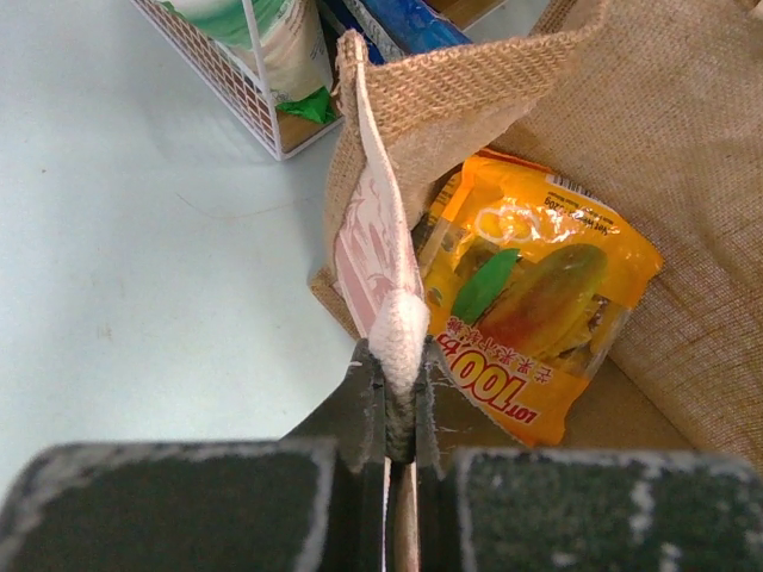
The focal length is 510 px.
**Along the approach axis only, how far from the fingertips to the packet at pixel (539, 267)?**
0.118 m from the fingertips.

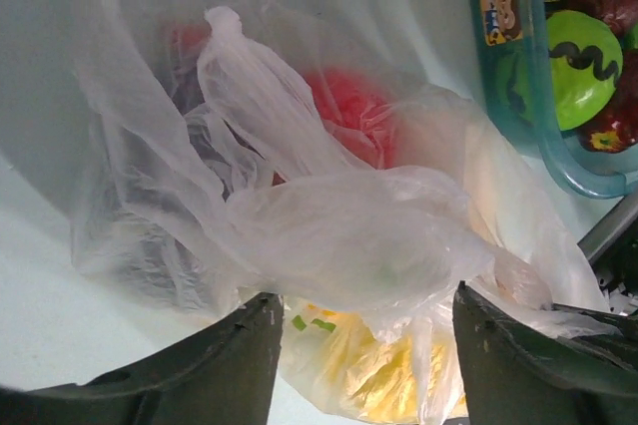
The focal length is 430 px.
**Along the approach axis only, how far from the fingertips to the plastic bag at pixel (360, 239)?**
0.013 m from the fingertips.

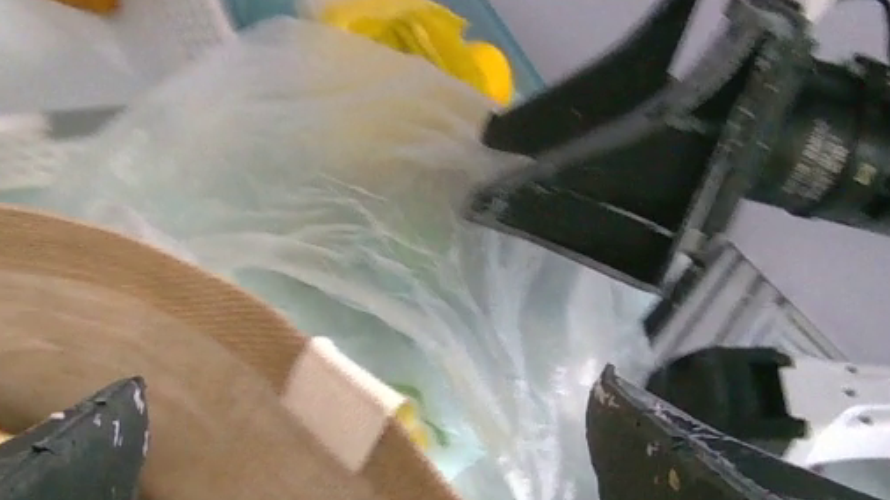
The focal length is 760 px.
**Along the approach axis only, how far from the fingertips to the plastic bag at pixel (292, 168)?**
0.214 m from the fingertips.

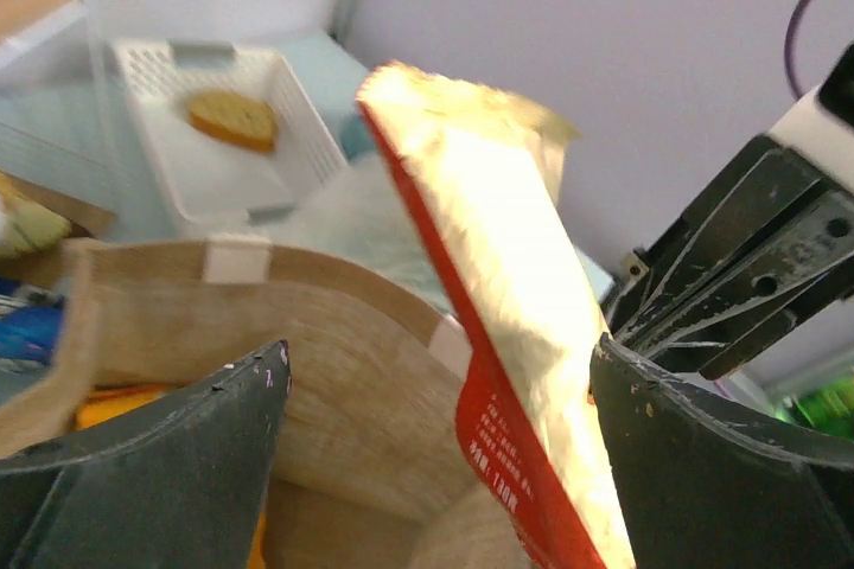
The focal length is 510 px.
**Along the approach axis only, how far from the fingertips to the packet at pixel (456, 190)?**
0.026 m from the fingertips.

